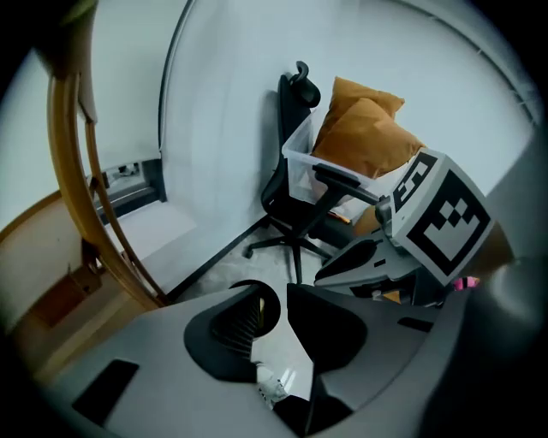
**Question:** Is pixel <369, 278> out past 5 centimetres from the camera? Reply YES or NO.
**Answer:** YES

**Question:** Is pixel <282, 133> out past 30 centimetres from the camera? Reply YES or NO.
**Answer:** YES

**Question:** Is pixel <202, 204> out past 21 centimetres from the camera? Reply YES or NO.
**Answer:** YES

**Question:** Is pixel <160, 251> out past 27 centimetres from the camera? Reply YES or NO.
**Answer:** YES

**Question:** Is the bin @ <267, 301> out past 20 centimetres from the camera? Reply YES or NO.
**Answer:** YES

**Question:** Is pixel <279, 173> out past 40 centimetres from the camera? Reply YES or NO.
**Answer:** YES

